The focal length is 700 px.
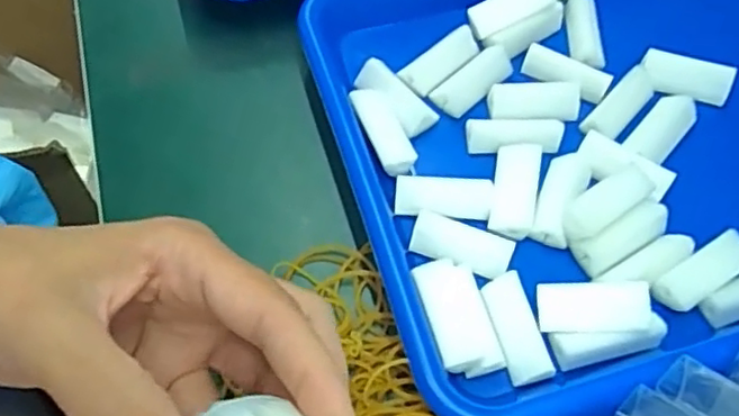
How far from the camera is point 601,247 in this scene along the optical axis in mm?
315

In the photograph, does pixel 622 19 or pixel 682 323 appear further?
pixel 622 19

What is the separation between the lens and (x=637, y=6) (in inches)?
16.79

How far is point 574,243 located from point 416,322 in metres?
0.085

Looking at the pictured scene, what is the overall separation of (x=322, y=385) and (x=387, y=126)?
0.585ft

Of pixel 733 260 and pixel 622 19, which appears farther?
pixel 622 19

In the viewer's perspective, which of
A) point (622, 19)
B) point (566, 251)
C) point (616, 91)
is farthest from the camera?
point (622, 19)

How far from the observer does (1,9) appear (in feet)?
2.410

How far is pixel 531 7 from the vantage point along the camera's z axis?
0.374 metres

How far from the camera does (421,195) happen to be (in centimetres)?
33.4

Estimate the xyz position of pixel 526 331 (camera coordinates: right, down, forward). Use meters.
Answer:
(0.066, 0.052, 0.295)

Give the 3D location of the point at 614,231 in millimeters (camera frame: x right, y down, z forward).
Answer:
(111, 10, 317)

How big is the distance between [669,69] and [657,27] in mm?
74

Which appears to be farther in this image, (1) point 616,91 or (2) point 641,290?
(1) point 616,91

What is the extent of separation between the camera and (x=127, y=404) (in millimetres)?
180

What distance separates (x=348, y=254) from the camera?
32.9 cm

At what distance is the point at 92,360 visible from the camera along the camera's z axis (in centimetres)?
18.2

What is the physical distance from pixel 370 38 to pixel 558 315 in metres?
0.187

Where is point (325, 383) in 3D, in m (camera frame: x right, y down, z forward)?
(-0.012, 0.047, 0.189)

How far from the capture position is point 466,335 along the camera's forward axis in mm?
290

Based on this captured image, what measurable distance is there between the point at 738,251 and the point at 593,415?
108 millimetres

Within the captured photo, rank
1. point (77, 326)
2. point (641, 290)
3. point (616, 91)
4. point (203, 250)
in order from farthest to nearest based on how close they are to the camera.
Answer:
point (616, 91) → point (641, 290) → point (203, 250) → point (77, 326)

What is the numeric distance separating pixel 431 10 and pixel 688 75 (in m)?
0.143
